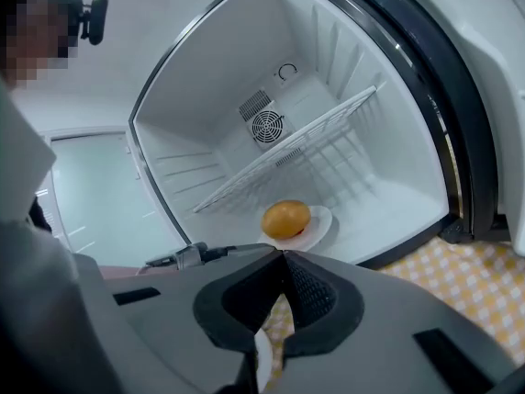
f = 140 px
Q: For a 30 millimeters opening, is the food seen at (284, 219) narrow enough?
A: no
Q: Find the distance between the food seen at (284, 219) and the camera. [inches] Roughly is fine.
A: 9
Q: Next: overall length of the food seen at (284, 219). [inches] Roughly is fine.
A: 4
